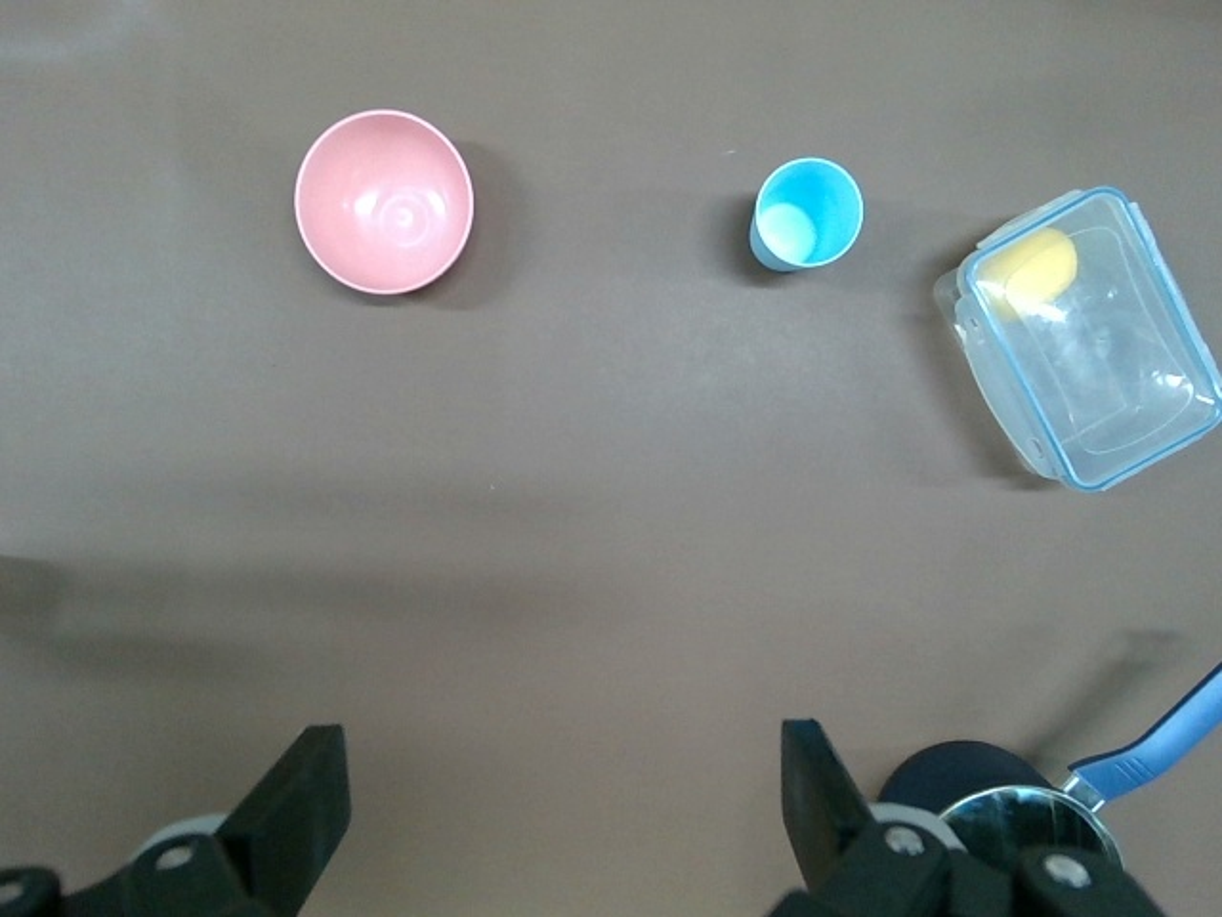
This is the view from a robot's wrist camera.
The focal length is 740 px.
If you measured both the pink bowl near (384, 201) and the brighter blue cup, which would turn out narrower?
brighter blue cup
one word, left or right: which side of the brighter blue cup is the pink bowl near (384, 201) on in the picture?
left
